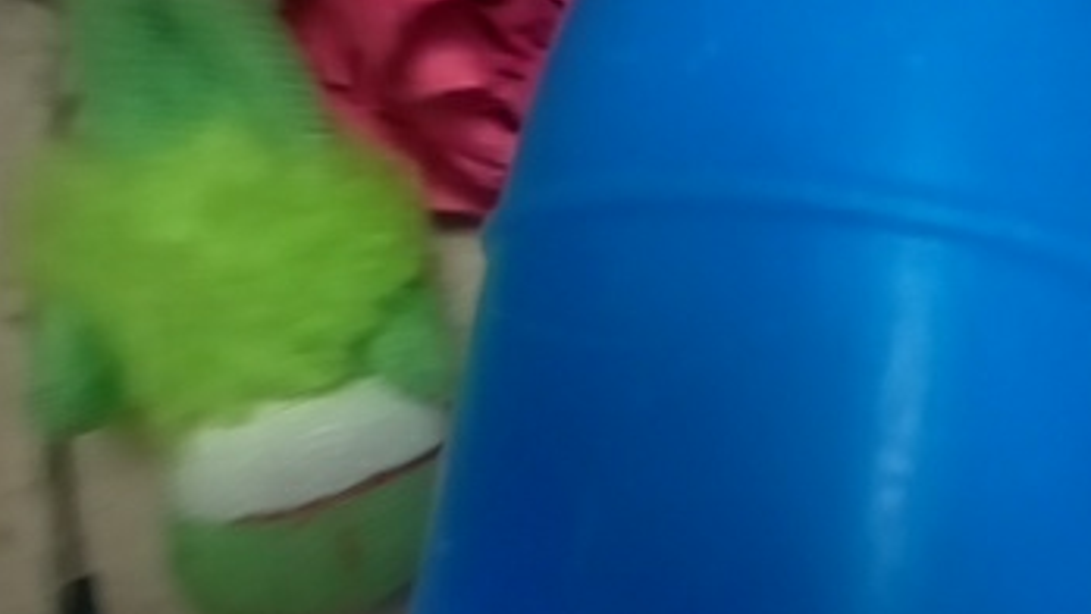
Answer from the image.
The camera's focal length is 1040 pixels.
gripper aperture needed for the green plush @ 233,330, in millimeters? 46 millimetres
camera to the green plush @ 233,330 distance pls
Use millimeters. 106 millimetres
